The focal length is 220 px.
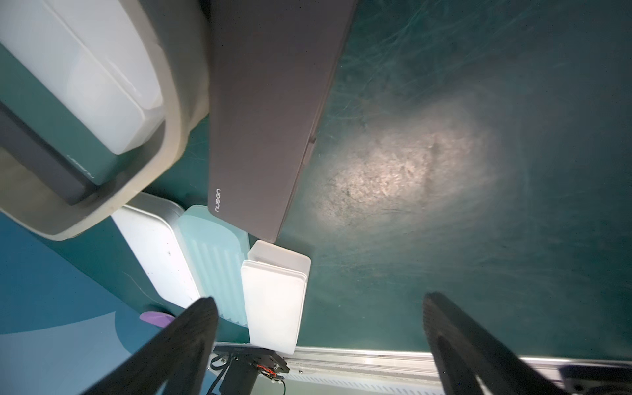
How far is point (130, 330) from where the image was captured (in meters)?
0.57

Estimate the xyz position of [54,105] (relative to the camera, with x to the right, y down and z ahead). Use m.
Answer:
(-0.208, -0.062, 0.175)

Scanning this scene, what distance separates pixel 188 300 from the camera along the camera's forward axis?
0.31 m

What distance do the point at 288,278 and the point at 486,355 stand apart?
177 mm

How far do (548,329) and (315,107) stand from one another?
0.897 ft

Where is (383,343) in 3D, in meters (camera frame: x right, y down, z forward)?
(0.089, 0.185, 0.286)

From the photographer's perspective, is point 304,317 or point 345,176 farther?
point 304,317

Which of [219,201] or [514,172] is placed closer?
[514,172]

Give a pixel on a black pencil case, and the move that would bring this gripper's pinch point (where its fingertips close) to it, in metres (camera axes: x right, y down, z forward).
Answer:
(266, 119), offset (-0.030, -0.091, 0.041)

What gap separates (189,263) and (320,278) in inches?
6.32

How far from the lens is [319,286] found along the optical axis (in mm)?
256

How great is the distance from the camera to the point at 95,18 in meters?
0.12

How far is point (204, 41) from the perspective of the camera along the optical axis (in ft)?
0.41

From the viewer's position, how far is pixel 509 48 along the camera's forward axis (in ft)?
0.35

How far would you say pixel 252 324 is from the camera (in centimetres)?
29.5

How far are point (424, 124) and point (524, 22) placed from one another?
0.06 metres

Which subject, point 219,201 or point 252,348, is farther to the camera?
point 252,348

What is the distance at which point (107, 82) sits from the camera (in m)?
0.15
